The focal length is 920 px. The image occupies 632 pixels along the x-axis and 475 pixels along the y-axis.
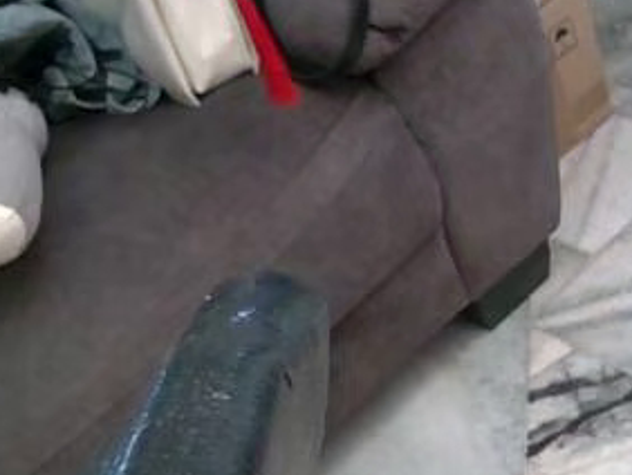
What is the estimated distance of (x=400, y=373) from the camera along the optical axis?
1132mm

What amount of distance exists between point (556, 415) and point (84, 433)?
506 millimetres

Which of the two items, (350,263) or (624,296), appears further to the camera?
(624,296)

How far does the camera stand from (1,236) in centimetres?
73.0

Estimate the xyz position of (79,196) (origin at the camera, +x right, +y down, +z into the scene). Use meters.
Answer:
(-0.213, -0.037, 0.867)

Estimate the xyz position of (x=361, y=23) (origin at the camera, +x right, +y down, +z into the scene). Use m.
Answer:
(0.043, -0.196, 0.837)

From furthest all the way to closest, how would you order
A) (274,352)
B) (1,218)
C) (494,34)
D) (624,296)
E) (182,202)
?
1. (624,296)
2. (494,34)
3. (182,202)
4. (1,218)
5. (274,352)

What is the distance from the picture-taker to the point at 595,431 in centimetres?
95.7

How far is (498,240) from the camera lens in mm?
1046

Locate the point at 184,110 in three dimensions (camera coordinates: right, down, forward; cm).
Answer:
(-12.8, -12.6, 93.2)

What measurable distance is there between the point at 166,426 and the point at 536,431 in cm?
97.5

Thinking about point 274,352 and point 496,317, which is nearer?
point 274,352

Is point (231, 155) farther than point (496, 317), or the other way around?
point (496, 317)

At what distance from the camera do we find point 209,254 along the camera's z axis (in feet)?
2.702

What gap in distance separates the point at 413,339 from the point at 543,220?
22.0 centimetres

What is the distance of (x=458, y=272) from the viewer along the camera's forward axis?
1041 mm

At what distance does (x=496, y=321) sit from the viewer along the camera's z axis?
1.123 metres

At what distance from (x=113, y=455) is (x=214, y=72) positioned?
903mm

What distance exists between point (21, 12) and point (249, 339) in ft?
2.984

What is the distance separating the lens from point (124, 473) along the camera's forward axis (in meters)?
0.065

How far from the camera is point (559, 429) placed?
3.209ft

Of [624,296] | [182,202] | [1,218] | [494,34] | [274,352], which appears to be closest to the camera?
[274,352]

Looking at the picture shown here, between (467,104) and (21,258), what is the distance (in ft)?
1.509
